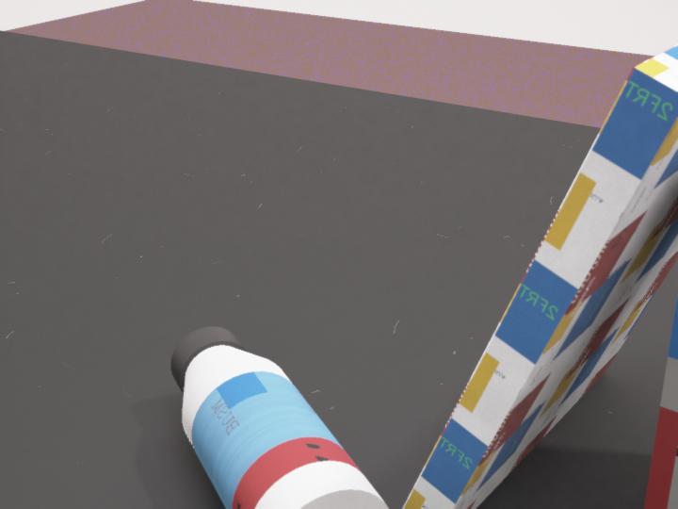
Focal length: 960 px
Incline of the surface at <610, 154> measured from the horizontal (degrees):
90°
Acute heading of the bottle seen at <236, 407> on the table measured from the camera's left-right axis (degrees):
65°
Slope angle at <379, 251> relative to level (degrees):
0°
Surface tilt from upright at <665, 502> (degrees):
0°
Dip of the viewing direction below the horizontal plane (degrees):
25°
